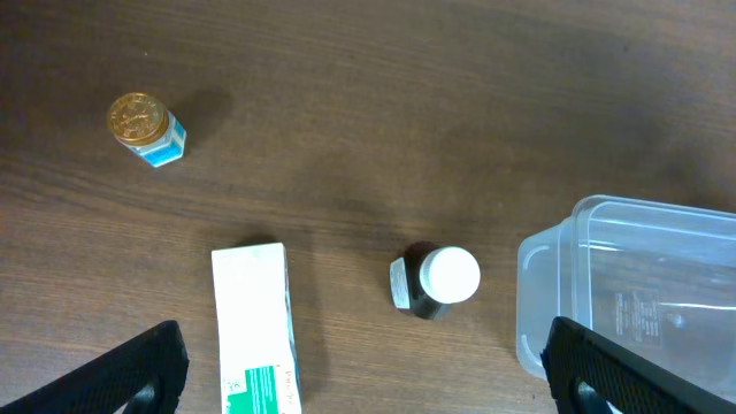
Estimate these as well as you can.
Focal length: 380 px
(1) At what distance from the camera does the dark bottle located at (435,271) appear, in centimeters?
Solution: 20 centimeters, roughly.
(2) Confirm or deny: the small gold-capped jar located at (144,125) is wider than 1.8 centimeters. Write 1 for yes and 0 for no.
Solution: 1
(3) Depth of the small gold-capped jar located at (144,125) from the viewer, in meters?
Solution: Its depth is about 0.27 meters.
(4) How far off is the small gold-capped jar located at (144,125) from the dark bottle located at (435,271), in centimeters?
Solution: approx 23 centimeters
